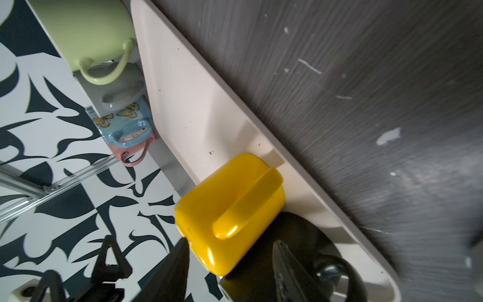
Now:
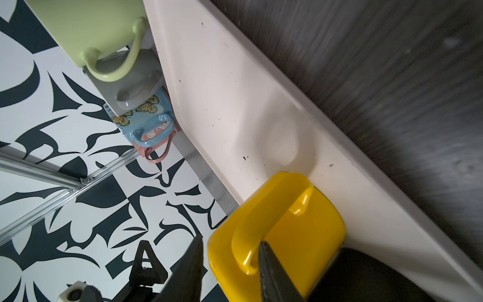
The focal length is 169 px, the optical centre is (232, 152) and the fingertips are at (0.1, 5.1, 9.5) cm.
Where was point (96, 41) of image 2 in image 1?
[92, 51]
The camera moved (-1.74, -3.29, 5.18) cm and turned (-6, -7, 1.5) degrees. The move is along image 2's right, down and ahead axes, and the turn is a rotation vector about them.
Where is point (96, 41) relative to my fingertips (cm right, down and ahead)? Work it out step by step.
Same point in image 1: (92, 51)
Lens distortion: small
Corrected for the turn = (92, 51) rotated by (6, 7, -1.5) degrees = (113, 40)
Disparity in x = 113 - 96 = 17 px
Pixels from centre = 113 - 232 = -119 px
Depth = (focal length * move right - pixels from centre * move ahead) / disparity = (169 * (-1.74) - (-119) * 5.18) / 17 = (-294.06 - (-616.42)) / 17 = 322.36 / 17 = 19.0 cm
Right of the camera: about -15.3 cm
Down from the camera: about -11.7 cm
From the fingertips = (right, down, depth) - fingertips = (-15.3, -11.7, 19.0) - (0.1, 5.1, 9.5) = (-15.4, -16.8, 9.5) cm
If I closed now, would that point be between the fingertips? no
